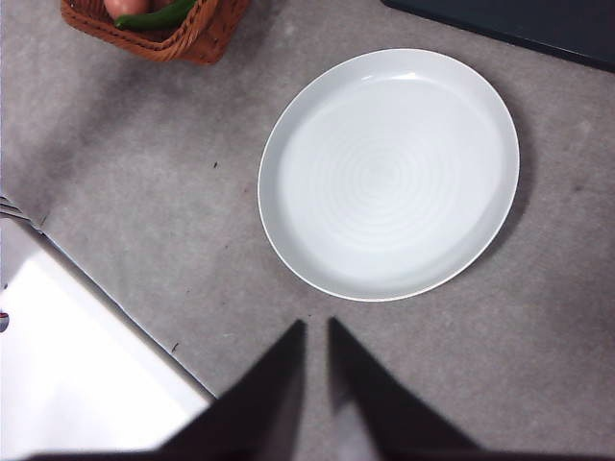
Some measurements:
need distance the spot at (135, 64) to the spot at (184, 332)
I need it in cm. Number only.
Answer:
29.0
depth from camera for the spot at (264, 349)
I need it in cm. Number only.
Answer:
32.6
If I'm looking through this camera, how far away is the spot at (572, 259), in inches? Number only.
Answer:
10.3
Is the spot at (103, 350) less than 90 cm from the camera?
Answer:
yes
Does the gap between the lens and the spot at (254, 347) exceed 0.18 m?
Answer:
yes
